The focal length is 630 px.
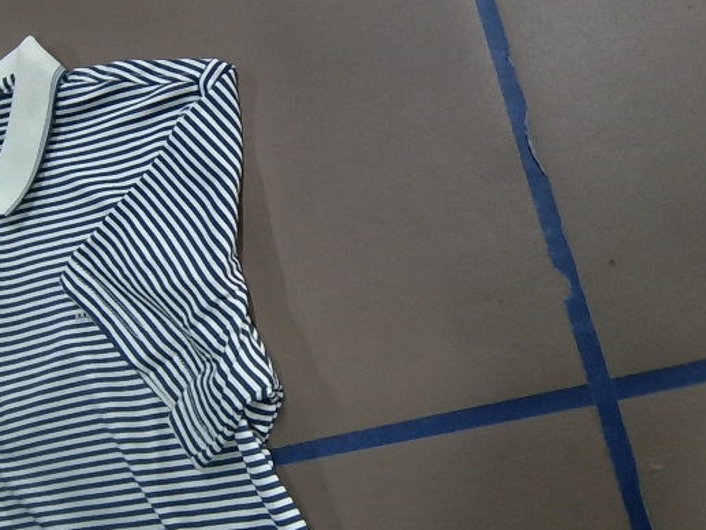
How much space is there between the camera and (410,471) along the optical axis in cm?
32.4

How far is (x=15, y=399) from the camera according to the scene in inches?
15.97

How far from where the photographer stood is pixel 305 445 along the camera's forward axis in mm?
343

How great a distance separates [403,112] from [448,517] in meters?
0.21

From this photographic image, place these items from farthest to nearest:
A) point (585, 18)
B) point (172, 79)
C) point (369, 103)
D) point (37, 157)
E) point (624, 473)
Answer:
point (37, 157) → point (172, 79) → point (369, 103) → point (585, 18) → point (624, 473)

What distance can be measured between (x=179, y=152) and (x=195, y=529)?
0.721 feet

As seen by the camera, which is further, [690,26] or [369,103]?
[369,103]

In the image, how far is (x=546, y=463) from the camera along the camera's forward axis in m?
0.30

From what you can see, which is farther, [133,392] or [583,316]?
[133,392]

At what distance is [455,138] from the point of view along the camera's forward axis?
1.117 feet

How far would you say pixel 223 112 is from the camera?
0.38 meters

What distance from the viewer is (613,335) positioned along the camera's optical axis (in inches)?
11.92

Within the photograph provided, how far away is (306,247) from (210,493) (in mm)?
147

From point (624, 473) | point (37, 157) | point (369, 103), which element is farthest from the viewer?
point (37, 157)

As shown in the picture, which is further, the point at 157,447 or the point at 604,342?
the point at 157,447

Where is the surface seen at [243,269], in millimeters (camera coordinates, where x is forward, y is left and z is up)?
(372, 65, -3)

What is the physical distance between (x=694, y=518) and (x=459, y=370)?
0.388 feet

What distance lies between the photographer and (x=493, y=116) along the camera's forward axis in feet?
1.10

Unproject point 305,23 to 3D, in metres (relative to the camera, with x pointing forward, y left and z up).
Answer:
(0.380, 0.029, 0.147)

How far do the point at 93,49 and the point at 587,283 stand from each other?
35.7cm

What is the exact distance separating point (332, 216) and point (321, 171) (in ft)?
0.09

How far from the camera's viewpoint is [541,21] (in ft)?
1.09

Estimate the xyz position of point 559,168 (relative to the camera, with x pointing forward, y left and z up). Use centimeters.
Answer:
(32.1, -10.4, 4.9)
